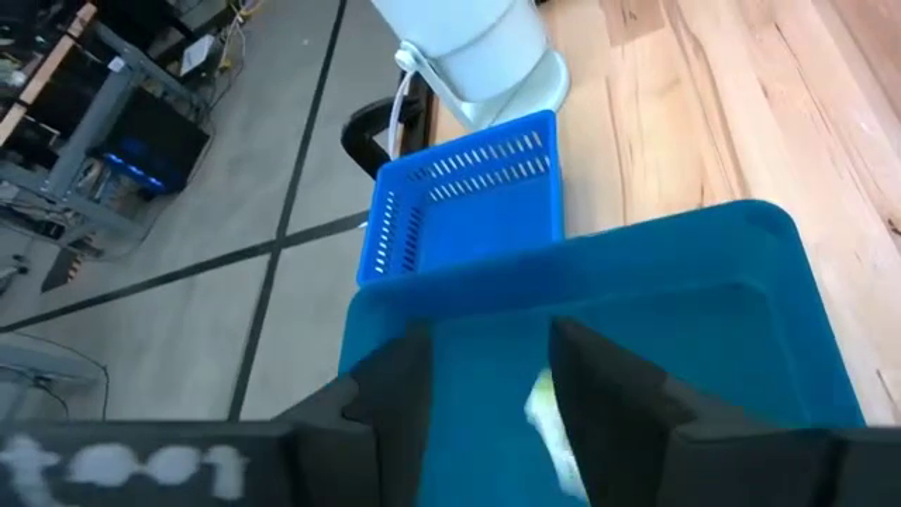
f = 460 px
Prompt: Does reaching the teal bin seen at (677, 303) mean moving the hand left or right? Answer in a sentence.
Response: With the gripper as reference, the teal bin seen at (677, 303) sits to the right.

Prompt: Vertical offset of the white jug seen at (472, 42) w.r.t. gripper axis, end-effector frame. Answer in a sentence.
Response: Looking through the wrist camera, the vertical separation between the gripper's forward line and the white jug seen at (472, 42) is 89 mm up.

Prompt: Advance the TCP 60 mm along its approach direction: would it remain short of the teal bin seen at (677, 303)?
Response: Yes.

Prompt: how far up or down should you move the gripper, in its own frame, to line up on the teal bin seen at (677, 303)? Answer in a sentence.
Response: The TCP, moving up or down in the gripper's frame to center on the teal bin seen at (677, 303), needs to go 60 mm down.

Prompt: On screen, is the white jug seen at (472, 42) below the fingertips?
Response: No.

